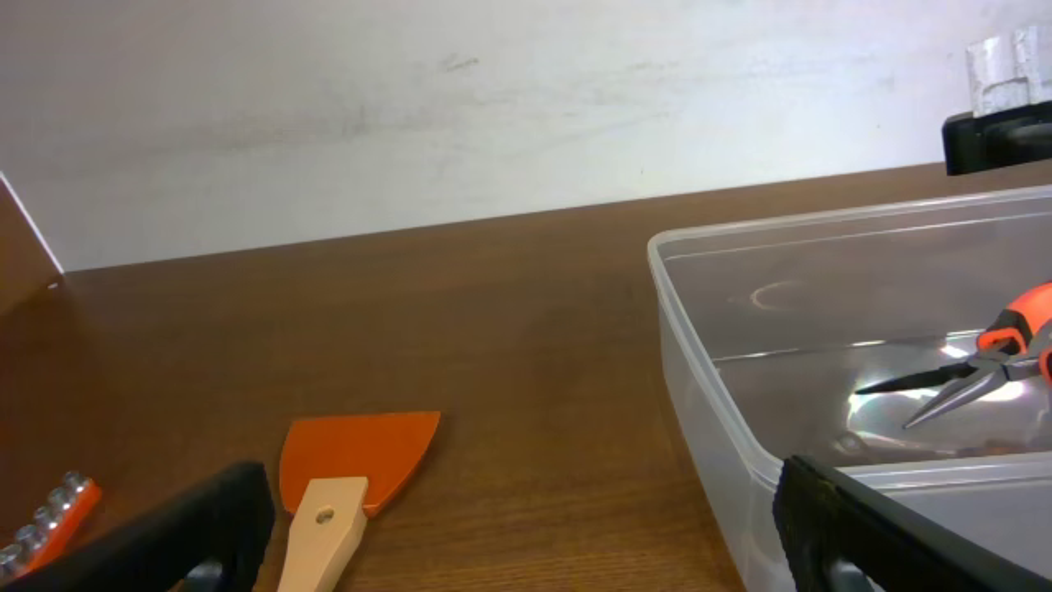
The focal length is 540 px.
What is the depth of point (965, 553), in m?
0.060
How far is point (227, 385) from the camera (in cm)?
40.8
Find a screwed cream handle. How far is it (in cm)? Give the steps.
Pixel: (331, 518)
Edge pixels: (290, 528), (359, 542)
Span in pixels = √((359 − 290)² + (542 − 528)²) = 70 px
Physical span ≈ 3.6 cm
Distance from the camera = focal length × physical span ÷ span in pixels = 540 × 3.6 ÷ 70 = 27.8 cm
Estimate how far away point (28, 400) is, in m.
0.423
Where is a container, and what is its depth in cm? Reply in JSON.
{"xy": [819, 303], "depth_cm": 34.4}
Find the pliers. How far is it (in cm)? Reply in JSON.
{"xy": [1010, 359], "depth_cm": 27.2}
